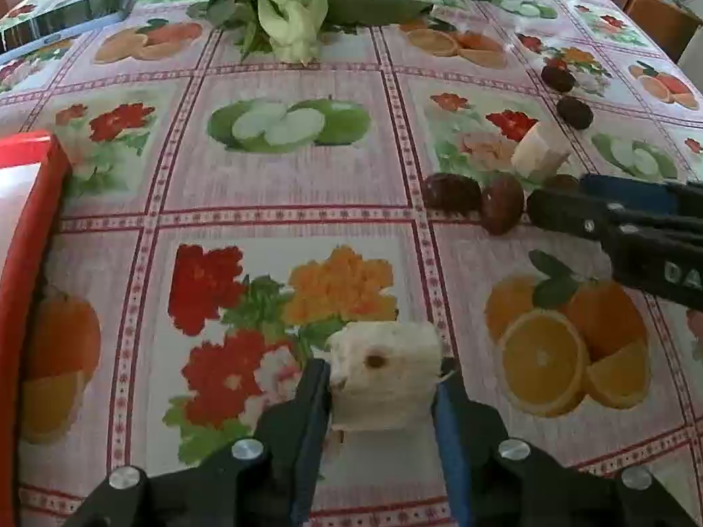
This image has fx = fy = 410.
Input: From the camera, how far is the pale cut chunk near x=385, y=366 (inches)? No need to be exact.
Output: 4 inches
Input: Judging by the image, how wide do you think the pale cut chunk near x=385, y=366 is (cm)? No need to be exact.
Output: 3 centimetres
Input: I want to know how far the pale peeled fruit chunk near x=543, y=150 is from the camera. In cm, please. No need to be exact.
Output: 19 centimetres
